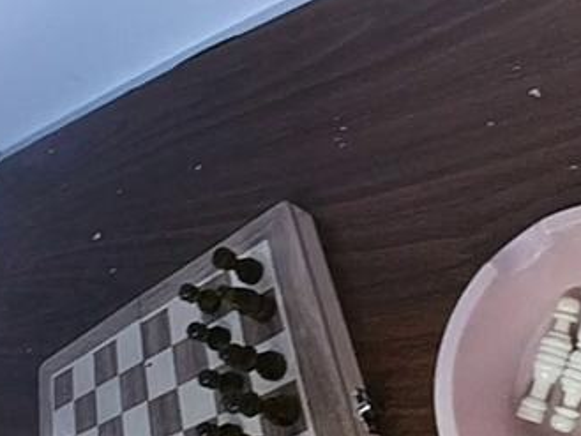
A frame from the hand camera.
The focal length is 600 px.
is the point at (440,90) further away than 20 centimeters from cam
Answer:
yep
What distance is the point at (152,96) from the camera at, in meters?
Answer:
0.595 meters
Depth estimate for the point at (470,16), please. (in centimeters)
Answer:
37.2 centimeters
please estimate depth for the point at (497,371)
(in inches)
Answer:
10.0 inches
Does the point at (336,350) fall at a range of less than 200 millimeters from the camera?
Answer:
nope
